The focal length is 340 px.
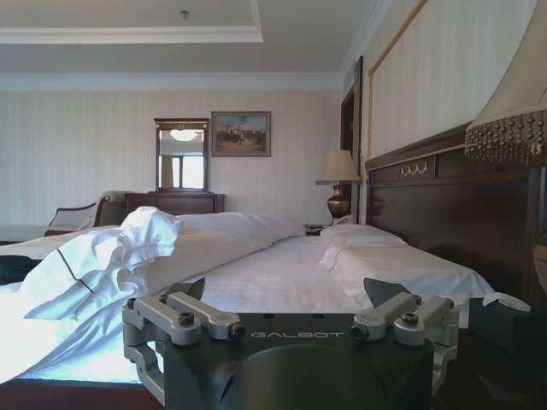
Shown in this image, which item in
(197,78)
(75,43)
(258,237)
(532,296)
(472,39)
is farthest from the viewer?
(197,78)

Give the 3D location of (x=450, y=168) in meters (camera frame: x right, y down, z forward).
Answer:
(0.746, -0.159, 1.371)

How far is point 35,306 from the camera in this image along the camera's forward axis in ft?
2.59

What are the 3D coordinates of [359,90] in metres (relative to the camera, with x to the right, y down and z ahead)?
(0.876, -1.146, 3.261)

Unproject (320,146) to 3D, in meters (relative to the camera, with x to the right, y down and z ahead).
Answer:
(0.674, -0.801, 4.411)

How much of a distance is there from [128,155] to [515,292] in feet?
14.77

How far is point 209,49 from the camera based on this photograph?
3639 mm

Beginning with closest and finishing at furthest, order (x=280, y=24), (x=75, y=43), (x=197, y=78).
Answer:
(x=280, y=24), (x=75, y=43), (x=197, y=78)

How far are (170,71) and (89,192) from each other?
196.9 cm

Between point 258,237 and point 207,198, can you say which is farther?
point 207,198

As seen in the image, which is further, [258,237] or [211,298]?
[258,237]

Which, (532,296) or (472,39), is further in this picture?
(472,39)

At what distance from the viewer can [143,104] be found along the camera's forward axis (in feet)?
14.64

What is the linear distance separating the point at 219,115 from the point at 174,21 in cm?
134.3

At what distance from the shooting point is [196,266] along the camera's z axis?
133.6 cm

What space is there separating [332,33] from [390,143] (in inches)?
63.52

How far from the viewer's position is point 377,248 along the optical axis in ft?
4.79

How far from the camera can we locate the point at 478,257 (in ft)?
3.82

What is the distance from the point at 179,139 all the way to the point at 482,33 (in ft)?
12.42

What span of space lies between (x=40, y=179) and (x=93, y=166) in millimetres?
772

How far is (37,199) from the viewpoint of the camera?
4.57 meters

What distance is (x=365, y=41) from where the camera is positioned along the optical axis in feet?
10.13

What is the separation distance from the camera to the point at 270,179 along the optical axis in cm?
445.7
